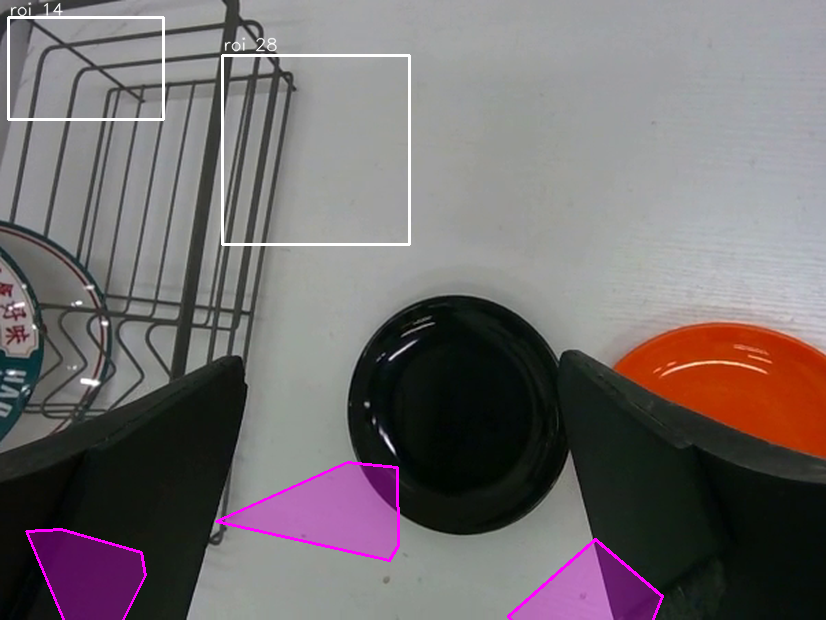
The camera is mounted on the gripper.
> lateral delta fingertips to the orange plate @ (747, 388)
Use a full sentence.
The left/right displacement of the orange plate @ (747, 388) relative to the tool tip is 186mm right.
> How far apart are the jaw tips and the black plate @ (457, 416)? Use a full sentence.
The separation between the fingertips and the black plate @ (457, 416) measures 215mm.
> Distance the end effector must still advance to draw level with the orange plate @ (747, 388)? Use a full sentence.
Projected onto the approach axis, the distance from the fingertips to the orange plate @ (747, 388) comes to 69mm.
